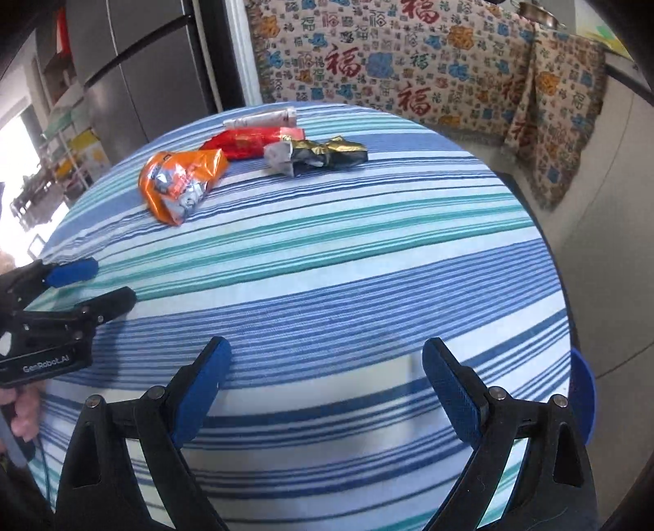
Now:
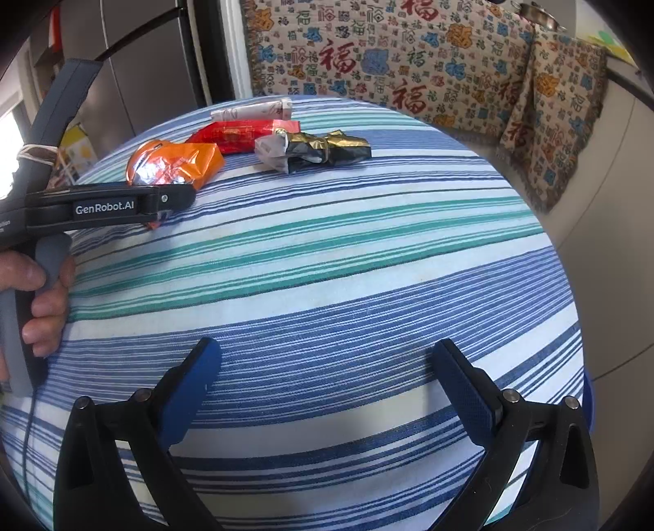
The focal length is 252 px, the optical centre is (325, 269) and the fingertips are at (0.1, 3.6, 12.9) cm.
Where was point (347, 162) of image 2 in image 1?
[346, 165]
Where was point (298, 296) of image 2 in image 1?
[300, 280]
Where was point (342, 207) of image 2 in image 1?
[341, 205]
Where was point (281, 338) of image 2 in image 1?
[284, 313]
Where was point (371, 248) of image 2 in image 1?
[364, 240]
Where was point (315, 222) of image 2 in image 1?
[316, 219]
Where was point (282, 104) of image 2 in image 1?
[287, 113]
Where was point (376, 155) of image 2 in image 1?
[374, 158]
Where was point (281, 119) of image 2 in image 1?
[287, 127]
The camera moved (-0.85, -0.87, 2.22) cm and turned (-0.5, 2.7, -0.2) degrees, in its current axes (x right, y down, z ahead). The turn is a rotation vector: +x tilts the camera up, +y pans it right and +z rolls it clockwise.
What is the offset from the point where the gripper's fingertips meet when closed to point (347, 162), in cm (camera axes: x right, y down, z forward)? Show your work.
Match in image 1: (346, 165)
Lens distortion: small
With the camera's turn undone = (346, 165) rotated by (0.5, -2.7, 0.2) degrees = (335, 163)
Disparity in x = 335 − 347 = -12 px
Pixels from centre = 335 − 325 = 10 px
Depth = (focal length × move right − pixels from centre × move ahead) ÷ disparity = (252 × (-0.85) − 10 × 2.22) ÷ (-12) = (-214.2 − 22.2) ÷ (-12) = -236.4 ÷ (-12) = 19.7 cm
Right of the camera ≈ 1.8 cm
Down from the camera ≈ -9.0 cm
Offset = (right, down, depth) − fingertips = (1.8, -9.0, 19.7) − (0.1, 3.6, 12.9) = (1.7, -12.6, 6.8) cm
Between the fingers? no
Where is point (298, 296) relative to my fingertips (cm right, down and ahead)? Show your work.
Match in image 1: (300, 280)
Lens distortion: small
With the camera's turn undone = (300, 280) rotated by (0.5, -2.7, 0.2) degrees = (288, 278)
Disparity in y = 278 − 296 = -18 px
Pixels from centre = 278 − 269 = 9 px
Depth = (focal length × move down − pixels from centre × move ahead) ÷ disparity = (252 × (-0.87) − 9 × 2.22) ÷ (-18) = (-219.24 − 19.98) ÷ (-18) = -239.22 ÷ (-18) = 13.3 cm
Right of the camera = (x − centre x) × depth ÷ focal length = (298 − 325) × 13.3 ÷ 252 = -1.4 cm
Down from the camera = (y − centre y) × depth ÷ focal length = (296 − 269) × 13.3 ÷ 252 = 1.4 cm
Offset = (right, down, depth) − fingertips = (-1.4, 1.4, 13.3) − (0.1, 3.6, 12.9) = (-1.5, -2.2, 0.4) cm
Between the fingers? no
